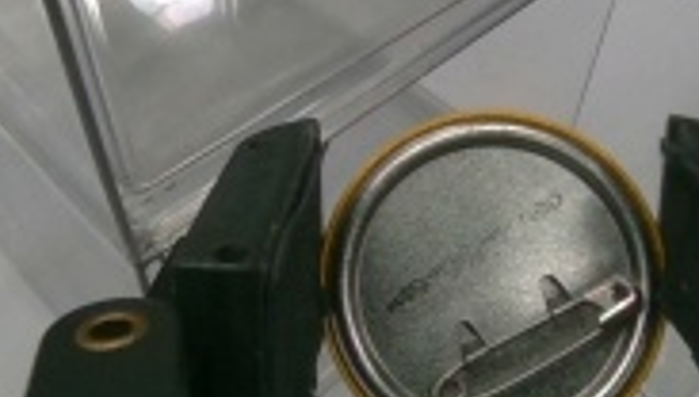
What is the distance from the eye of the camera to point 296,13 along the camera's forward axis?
0.445ft

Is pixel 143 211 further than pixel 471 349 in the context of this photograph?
Yes

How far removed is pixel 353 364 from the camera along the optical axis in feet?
0.326

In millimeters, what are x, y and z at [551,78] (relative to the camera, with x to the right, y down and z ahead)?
(64, -38, 257)

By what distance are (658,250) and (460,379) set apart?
2.9 centimetres

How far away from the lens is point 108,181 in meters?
0.122

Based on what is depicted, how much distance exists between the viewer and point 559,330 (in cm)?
9.8

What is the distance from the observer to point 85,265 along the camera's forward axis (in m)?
0.178

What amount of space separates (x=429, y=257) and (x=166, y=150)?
0.159 feet

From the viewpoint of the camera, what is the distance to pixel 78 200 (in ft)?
0.472

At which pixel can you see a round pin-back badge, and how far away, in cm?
[487,288], 10.0 cm

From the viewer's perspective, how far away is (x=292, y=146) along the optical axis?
96mm

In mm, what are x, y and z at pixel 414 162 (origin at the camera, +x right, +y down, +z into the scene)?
(8, -5, 105)

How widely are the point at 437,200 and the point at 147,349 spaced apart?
46mm

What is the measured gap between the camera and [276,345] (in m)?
0.077

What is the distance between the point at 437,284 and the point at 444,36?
8.5 centimetres

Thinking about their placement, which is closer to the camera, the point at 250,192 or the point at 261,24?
the point at 250,192

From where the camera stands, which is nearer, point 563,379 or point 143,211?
point 563,379
